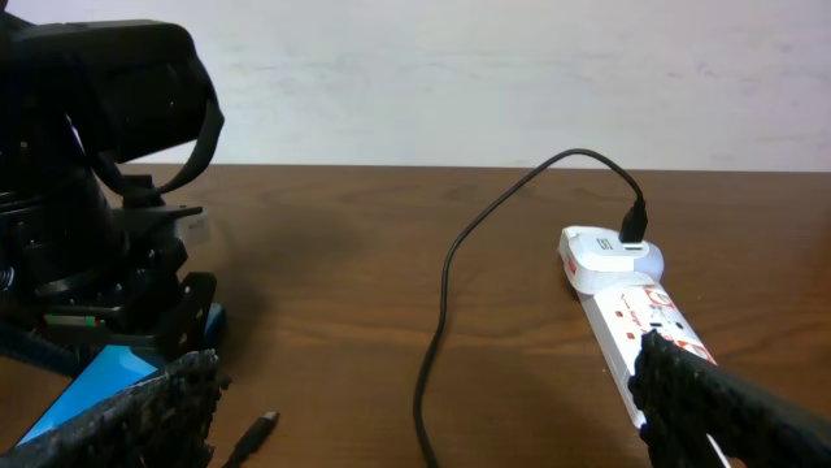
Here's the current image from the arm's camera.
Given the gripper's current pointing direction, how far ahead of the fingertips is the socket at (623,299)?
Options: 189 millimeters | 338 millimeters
189 millimeters
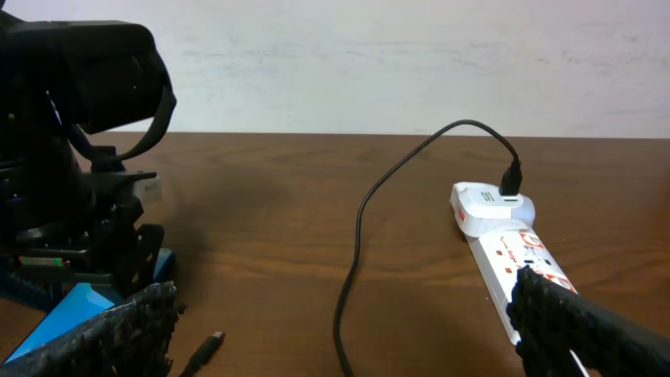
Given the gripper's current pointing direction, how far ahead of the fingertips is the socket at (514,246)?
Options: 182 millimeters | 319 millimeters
182 millimeters
